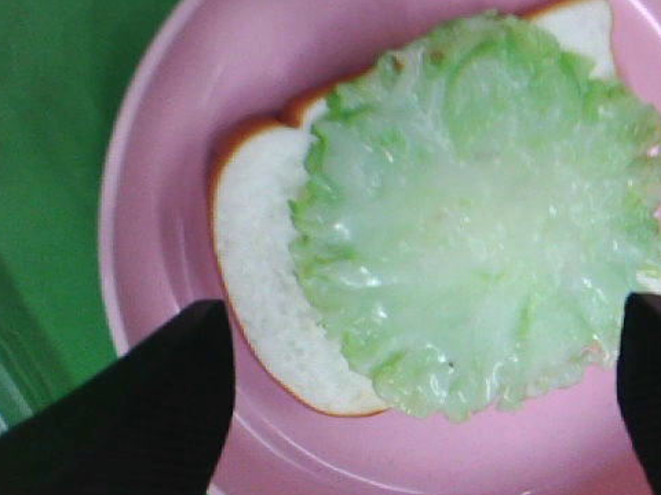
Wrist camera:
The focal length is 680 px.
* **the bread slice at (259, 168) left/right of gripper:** left
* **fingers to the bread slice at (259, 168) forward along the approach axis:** 7 cm
